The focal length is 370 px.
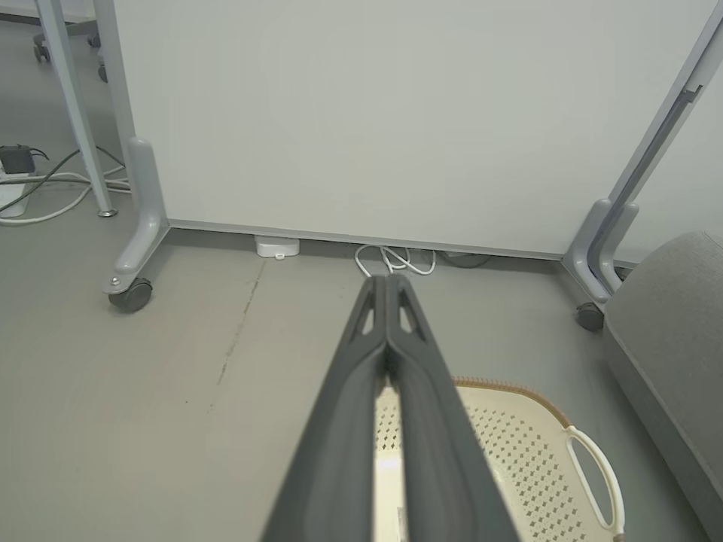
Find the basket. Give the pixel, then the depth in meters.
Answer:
(555, 452), 0.437 meters

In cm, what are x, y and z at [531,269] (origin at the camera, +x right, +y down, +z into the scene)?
(45.9, -0.3, 95.3)

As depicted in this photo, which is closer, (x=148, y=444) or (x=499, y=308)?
(x=148, y=444)

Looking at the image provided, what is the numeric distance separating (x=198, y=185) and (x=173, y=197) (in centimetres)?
6.0

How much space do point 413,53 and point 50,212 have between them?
892 millimetres

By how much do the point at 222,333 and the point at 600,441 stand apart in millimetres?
680

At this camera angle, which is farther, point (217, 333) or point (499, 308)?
point (499, 308)

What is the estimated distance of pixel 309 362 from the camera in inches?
25.78

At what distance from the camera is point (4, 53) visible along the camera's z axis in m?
1.797

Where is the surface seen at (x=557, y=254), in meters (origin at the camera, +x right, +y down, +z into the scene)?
(0.495, -0.043, 0.882)

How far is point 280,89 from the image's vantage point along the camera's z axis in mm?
629

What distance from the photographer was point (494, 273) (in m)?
0.922

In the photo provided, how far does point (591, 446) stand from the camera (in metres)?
0.391

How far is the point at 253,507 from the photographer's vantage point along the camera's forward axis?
18.81 inches

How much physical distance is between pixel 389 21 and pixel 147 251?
0.590 metres

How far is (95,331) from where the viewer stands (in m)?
0.653

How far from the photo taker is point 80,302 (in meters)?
0.697
